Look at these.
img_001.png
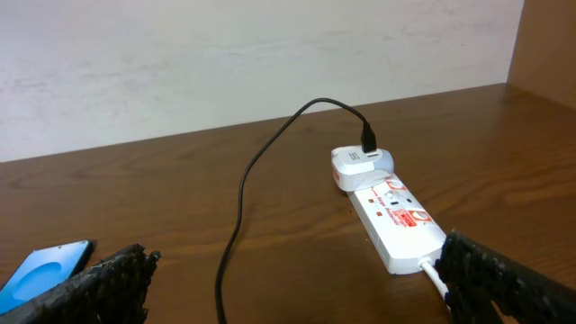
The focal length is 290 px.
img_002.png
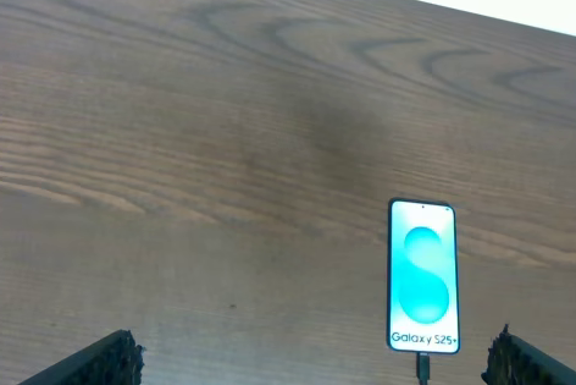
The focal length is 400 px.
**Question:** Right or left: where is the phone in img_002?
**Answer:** right

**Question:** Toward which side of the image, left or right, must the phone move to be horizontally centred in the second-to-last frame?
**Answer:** right

